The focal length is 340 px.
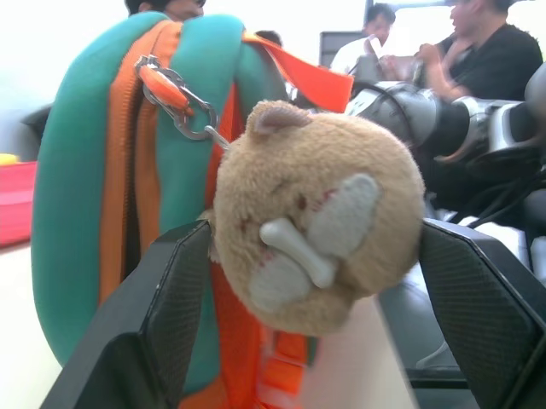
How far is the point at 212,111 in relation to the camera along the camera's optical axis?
0.119 metres

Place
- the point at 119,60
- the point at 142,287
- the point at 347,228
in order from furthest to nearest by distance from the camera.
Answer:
the point at 119,60
the point at 347,228
the point at 142,287

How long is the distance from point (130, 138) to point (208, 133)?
2.8 centimetres

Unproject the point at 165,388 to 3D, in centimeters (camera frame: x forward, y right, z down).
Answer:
(6.5, -2.1, 3.6)

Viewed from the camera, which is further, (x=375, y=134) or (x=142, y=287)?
(x=375, y=134)

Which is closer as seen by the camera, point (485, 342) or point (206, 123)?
point (485, 342)

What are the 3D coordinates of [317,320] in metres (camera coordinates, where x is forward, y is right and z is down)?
(0.098, 0.013, 0.034)

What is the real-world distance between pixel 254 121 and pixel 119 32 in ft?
0.254

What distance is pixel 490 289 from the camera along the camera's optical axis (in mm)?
66

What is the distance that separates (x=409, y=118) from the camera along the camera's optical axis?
0.312 m

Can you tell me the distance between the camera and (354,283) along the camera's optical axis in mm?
97

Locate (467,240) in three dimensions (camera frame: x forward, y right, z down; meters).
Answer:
(0.075, 0.044, 0.008)

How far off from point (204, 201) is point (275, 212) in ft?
0.108

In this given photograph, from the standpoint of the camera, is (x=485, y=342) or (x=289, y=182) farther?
(x=289, y=182)

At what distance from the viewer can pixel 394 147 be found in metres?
0.095

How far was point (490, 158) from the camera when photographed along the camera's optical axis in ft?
1.045

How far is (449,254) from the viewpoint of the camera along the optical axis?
81 mm

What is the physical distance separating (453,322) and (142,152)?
0.356 feet

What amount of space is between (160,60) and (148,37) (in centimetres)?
1.7

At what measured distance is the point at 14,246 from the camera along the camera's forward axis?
45.1 cm

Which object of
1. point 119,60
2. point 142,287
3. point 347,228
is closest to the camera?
point 142,287

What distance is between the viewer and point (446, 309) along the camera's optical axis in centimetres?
8.1

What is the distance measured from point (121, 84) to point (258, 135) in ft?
0.185
